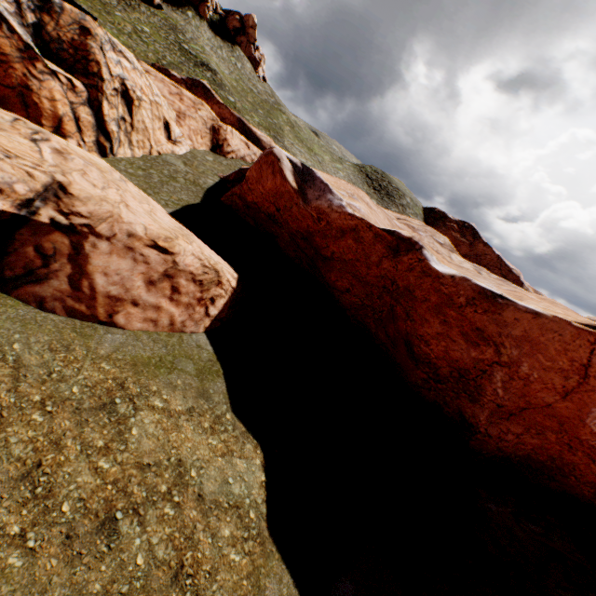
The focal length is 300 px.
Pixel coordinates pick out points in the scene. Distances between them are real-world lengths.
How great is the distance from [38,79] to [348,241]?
1817 centimetres

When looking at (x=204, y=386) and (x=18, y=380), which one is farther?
(x=204, y=386)

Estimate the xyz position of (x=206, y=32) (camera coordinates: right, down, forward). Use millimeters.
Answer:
(-16805, -48708, 54594)

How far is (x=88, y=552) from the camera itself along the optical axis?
6695 mm

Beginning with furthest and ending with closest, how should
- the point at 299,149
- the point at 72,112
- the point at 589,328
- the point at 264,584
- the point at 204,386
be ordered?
the point at 299,149 > the point at 72,112 > the point at 589,328 > the point at 204,386 > the point at 264,584

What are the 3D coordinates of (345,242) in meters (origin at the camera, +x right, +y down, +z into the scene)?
(2.68, -3.16, 17.00)

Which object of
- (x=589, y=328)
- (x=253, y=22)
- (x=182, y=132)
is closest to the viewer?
(x=589, y=328)

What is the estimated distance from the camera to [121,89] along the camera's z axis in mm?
19016

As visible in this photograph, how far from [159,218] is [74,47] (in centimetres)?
1279

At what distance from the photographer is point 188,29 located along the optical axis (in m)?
50.5

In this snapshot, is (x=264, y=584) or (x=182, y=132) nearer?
(x=264, y=584)

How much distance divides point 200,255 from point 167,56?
43.1m

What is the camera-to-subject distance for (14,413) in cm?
773

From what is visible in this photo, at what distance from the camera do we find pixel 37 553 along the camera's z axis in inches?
248

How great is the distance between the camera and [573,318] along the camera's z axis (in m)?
12.7

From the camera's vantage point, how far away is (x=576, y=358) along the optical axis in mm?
12156

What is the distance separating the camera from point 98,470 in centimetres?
779

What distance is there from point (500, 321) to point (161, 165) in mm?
23136

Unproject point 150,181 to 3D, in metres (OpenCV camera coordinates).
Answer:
(-9.57, -7.58, 19.33)

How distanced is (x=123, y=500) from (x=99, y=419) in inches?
91.2

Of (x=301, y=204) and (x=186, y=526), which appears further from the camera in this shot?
(x=301, y=204)

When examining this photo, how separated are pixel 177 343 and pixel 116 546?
630 cm

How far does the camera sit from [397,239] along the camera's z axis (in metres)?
15.0
